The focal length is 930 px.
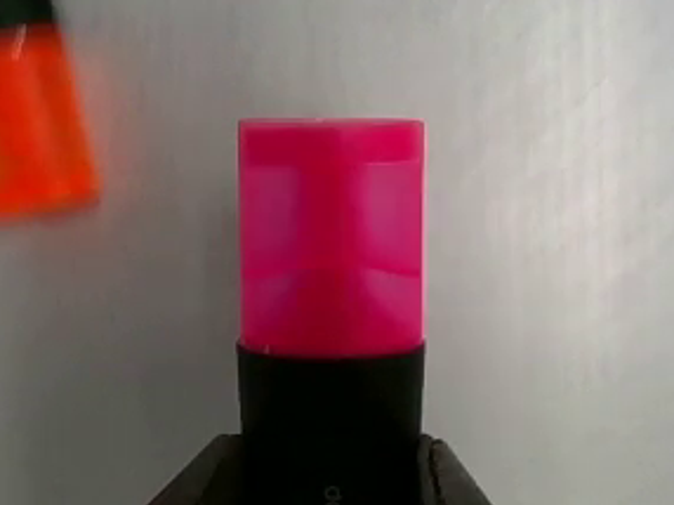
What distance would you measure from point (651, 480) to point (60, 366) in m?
0.130

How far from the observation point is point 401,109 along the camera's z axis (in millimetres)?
189

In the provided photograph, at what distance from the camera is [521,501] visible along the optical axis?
196mm

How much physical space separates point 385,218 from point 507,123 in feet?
0.230

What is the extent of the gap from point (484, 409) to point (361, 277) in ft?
0.259

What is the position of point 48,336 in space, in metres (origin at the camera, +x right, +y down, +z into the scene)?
(-0.061, 0.018, 0.198)

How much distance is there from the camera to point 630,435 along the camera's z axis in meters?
0.193

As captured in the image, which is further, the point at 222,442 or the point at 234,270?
the point at 234,270

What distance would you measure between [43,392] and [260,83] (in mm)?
80

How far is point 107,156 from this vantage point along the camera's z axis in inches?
7.62

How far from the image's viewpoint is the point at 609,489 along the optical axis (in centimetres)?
19.4

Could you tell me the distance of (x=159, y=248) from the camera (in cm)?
19.5

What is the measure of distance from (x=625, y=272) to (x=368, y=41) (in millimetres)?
70

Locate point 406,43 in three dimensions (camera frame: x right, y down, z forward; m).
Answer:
(0.014, -0.041, 0.188)

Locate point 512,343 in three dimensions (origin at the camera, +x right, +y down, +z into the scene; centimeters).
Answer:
(3.7, 1.9, 19.2)

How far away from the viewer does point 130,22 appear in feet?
0.626

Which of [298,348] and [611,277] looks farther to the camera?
[611,277]

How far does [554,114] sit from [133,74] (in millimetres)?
85

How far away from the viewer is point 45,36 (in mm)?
180

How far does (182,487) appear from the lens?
4.57 inches

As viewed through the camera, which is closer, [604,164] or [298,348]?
[298,348]
